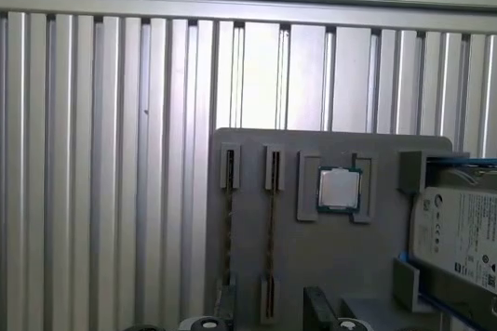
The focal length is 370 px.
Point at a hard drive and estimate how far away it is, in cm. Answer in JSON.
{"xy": [476, 216], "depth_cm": 23.0}
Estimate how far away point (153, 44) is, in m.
0.311
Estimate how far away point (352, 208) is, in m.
0.306
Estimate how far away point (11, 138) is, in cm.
31.2
